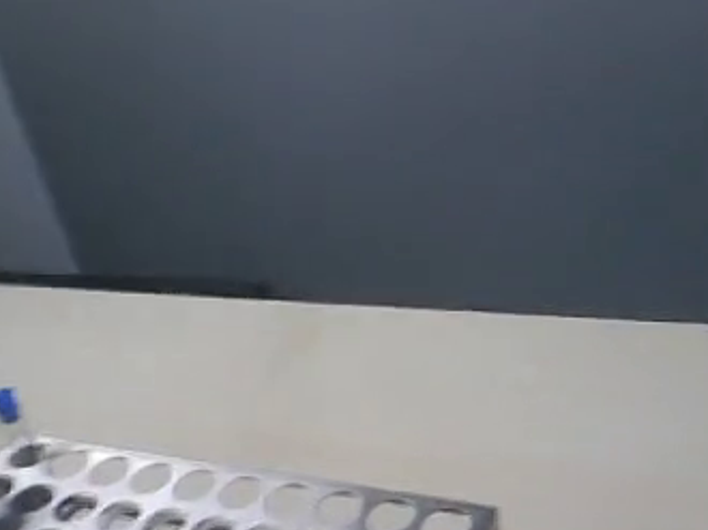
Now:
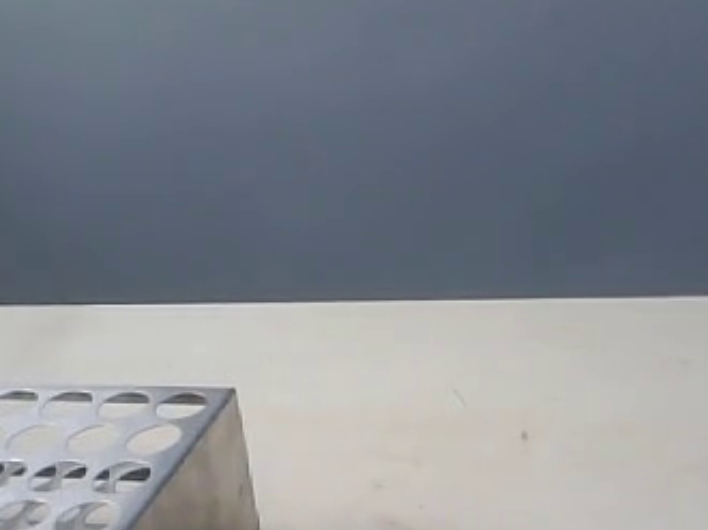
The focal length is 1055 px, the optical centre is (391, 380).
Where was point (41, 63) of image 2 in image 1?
[281, 21]
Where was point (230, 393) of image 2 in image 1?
[491, 514]
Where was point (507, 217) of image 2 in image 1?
out of view
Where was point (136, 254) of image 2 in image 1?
[365, 207]
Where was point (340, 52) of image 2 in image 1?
[585, 14]
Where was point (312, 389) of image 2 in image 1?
[554, 437]
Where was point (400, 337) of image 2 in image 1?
[644, 376]
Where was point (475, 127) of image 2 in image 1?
out of view
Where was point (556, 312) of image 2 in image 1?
out of view
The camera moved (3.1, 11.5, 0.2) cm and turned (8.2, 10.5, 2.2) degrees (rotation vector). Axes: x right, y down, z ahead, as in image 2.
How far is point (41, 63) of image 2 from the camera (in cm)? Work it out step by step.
Same point in image 1: (281, 21)
Lens distortion: small
Without the rotation = (281, 21) rotated by (-8.2, -10.5, -2.2) degrees = (76, 181)
Disparity in y = 181 - 63 = 118 px
Pixels from centre = 181 - 380 = -199 px
Depth = (focal length * move down - pixels from centre * move ahead) / disparity = (1055 * 11.5 - (-199) * 0.2) / 118 = (12132.5 - (-39.8)) / 118 = 12172.3 / 118 = 103.2 cm
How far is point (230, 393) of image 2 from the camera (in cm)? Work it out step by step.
Same point in image 1: (491, 514)
Lens distortion: small
Without the rotation = (491, 514) rotated by (-8.2, -10.5, -2.2) degrees = (305, 671)
Disparity in y = 671 - 393 = 278 px
Pixels from centre = 671 - 380 = 291 px
Depth = (focal length * move down - pixels from centre * move ahead) / disparity = (1055 * 11.5 - 291 * 0.2) / 278 = (12132.5 - 58.2) / 278 = 12074.3 / 278 = 43.4 cm
